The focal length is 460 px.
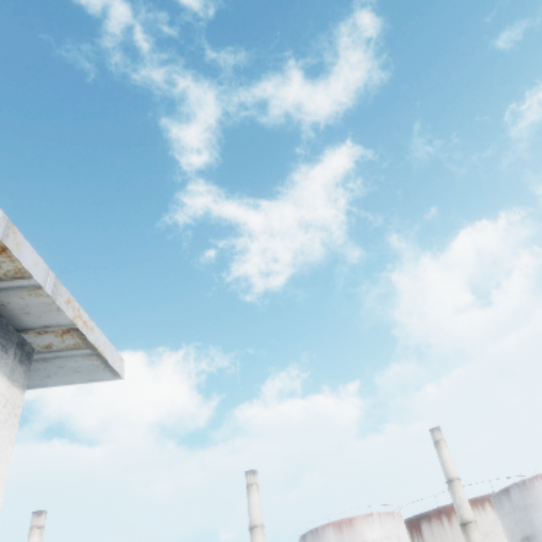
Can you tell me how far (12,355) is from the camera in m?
3.31

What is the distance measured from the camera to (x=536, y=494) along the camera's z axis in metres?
48.7

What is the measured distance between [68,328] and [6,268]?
2.13ft

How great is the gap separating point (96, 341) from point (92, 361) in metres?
0.23

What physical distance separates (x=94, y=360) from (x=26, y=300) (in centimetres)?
79

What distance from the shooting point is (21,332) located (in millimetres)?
3439

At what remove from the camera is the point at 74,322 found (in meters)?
3.37

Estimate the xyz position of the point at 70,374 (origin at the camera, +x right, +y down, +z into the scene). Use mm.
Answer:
(-1571, 858, 3911)

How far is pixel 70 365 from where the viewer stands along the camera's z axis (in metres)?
3.81

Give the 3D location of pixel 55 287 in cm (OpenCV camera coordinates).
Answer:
(-137, 13, 323)

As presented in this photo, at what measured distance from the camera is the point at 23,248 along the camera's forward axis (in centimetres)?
296

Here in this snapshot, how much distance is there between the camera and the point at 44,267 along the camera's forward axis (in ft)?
10.3

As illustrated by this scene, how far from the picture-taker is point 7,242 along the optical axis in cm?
281

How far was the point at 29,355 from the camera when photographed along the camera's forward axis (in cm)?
351

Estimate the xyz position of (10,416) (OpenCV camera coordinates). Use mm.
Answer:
(-1630, 954, 3147)
